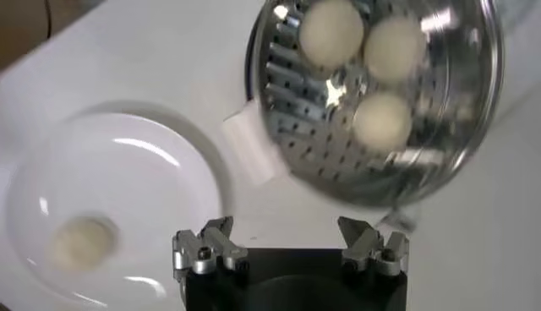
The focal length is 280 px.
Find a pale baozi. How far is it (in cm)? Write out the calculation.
Pixel: (84, 241)
Edge pixels: (84, 217), (84, 270)
Size in the image = 270 - 217 = 53 px
Actual size ≈ 8.2 cm
Distance = focal length · actual size / size in the image = 280 · 8.2 / 53 = 43.3 cm
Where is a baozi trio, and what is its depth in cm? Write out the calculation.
Pixel: (395, 49)
Edge pixels: (379, 21), (408, 75)
Size in the image = √((408 - 379)² + (75 - 21)²) = 61 px
Actual size ≈ 7.5 cm
Distance = focal length · actual size / size in the image = 280 · 7.5 / 61 = 34.4 cm
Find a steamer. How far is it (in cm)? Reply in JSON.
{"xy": [473, 118], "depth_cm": 33.7}
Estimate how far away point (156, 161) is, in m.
0.45
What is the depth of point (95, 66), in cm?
42.5
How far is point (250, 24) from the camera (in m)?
0.47
